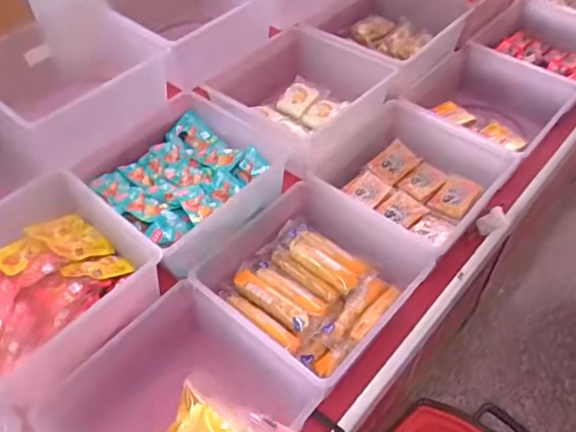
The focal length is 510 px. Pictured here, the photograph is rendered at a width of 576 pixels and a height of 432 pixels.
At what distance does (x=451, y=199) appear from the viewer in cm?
100.7

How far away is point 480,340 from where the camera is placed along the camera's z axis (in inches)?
62.53

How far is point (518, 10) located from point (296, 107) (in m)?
0.674

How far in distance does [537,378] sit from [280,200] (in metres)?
1.127

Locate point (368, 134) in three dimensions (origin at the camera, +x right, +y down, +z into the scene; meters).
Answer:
(0.170, -0.173, 1.087)

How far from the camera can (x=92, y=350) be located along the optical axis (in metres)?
0.757

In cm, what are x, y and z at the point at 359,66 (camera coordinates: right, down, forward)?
(15.4, -32.3, 111.0)

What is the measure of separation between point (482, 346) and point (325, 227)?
91.3 cm

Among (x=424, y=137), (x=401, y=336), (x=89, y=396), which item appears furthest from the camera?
(x=424, y=137)

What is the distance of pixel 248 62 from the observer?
1138mm

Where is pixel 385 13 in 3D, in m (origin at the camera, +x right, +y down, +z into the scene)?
(0.245, -0.506, 1.284)

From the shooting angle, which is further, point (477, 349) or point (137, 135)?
point (477, 349)

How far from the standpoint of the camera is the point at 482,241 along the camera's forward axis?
100.9 cm

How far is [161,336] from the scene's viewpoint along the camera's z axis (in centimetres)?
82.1

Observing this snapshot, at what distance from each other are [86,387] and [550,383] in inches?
54.57

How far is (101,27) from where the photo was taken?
108.4 cm

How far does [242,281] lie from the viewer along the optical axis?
891mm

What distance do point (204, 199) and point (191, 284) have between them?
154 millimetres

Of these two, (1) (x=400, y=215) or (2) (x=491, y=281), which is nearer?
(1) (x=400, y=215)

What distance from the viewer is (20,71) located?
103.0 centimetres

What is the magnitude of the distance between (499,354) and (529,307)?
10.84 inches

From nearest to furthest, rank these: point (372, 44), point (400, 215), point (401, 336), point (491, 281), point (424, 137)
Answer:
point (401, 336) → point (400, 215) → point (424, 137) → point (372, 44) → point (491, 281)

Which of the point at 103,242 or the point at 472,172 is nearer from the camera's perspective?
the point at 103,242
